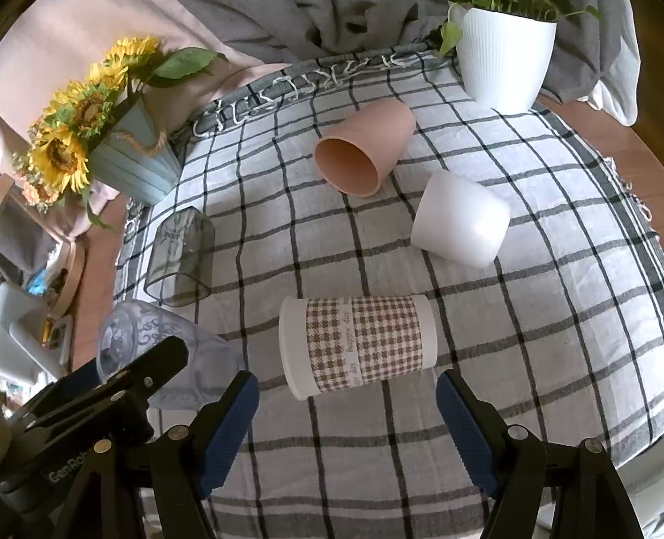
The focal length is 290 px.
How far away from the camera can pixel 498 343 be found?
0.617 ft

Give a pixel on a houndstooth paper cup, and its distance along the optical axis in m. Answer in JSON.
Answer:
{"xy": [356, 345], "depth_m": 0.162}

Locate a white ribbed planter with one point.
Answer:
(505, 60)

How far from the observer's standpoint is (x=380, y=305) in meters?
0.176

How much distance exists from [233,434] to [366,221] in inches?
8.84

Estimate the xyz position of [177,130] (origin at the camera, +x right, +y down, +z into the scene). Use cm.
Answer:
(-28.8, -26.6, 43.9)

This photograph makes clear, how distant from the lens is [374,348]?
0.161m

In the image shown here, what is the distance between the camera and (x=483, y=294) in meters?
0.209

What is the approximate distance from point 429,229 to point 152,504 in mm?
392

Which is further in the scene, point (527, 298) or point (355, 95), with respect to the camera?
point (355, 95)

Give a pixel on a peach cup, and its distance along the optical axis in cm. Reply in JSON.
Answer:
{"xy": [364, 146], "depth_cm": 22.9}

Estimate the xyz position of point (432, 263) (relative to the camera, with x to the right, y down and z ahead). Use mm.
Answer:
(84, -6, 234)

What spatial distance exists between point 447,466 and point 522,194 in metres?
0.257

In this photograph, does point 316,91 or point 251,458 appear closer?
point 251,458

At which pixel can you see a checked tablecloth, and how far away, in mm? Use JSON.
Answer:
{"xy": [553, 266], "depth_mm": 199}

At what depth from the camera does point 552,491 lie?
0.118 metres

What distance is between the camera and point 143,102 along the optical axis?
0.297 metres

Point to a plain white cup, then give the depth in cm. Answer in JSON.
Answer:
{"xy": [460, 220], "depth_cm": 18.3}

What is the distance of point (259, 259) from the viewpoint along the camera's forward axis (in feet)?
0.937

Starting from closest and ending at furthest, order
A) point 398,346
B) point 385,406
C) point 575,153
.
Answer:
point 398,346 < point 385,406 < point 575,153

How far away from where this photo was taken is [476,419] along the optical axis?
0.072 meters

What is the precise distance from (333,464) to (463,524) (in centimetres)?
11.3
